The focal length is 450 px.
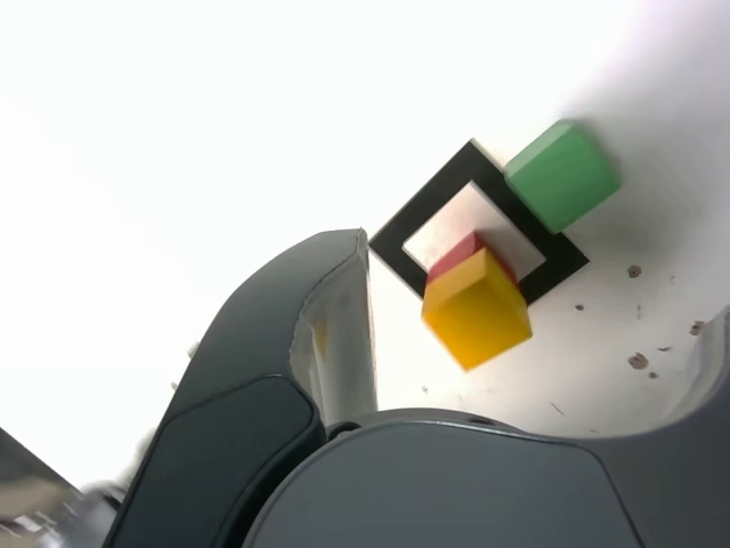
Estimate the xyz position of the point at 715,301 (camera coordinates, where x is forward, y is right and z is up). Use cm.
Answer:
(26.8, 21.6, -1.7)

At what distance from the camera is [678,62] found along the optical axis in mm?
227

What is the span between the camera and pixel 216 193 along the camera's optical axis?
0.32 metres

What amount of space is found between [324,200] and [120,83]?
16.2 centimetres

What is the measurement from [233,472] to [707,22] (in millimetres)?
289

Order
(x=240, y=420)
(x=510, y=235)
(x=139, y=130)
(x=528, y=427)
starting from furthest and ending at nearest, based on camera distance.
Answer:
(x=528, y=427), (x=139, y=130), (x=510, y=235), (x=240, y=420)

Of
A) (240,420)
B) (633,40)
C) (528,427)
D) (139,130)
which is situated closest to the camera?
(240,420)

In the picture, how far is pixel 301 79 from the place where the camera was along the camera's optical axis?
0.27 meters

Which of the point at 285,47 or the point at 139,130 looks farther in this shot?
the point at 139,130

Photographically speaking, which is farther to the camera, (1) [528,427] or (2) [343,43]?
(1) [528,427]

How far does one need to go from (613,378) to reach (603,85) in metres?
0.19

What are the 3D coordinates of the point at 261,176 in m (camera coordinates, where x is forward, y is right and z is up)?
(0.305, -0.068, 0.067)

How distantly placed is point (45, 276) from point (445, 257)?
349 mm

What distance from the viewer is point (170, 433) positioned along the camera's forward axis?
6.8 centimetres

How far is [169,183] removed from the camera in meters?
0.32

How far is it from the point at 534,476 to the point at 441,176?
0.795 feet

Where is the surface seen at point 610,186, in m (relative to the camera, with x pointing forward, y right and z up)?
(0.221, 0.125, 0.044)

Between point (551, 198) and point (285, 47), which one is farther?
point (285, 47)

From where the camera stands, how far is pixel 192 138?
0.31m

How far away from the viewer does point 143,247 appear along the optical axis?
1.156 ft

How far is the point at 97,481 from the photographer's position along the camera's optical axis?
494 millimetres

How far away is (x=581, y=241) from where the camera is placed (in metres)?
0.27

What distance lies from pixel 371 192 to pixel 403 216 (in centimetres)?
2.6
